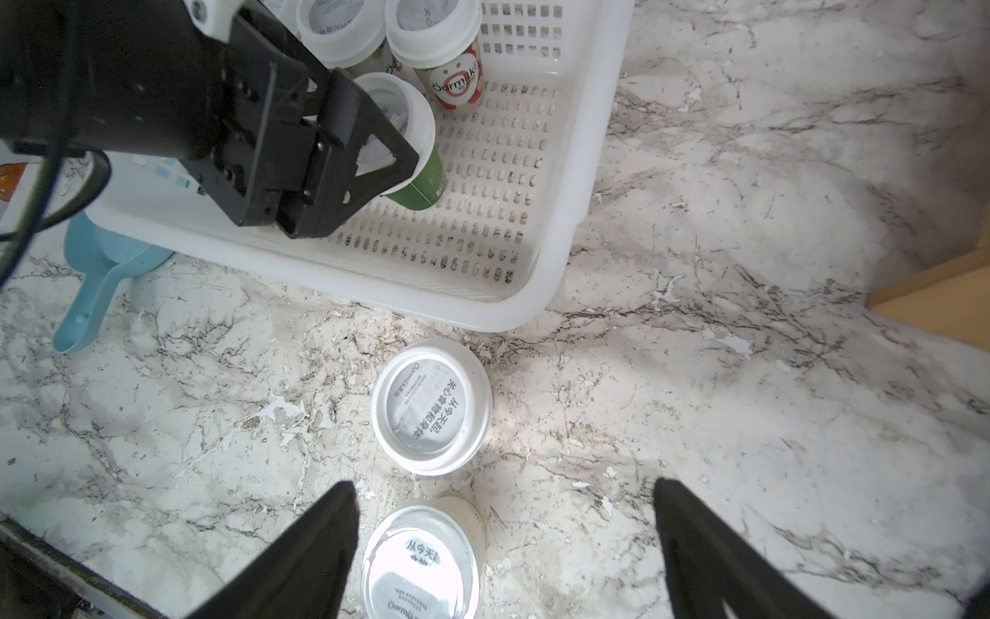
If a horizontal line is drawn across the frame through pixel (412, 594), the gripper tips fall above it.
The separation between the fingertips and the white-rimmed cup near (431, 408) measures 4.6 in.
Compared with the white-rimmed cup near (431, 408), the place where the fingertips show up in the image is lower.
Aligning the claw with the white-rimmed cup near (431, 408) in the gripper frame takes 1.6 in left and 2.1 in down.
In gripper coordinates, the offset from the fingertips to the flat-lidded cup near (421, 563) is 1.8 in left, 4.8 in down and 2.1 in forward.
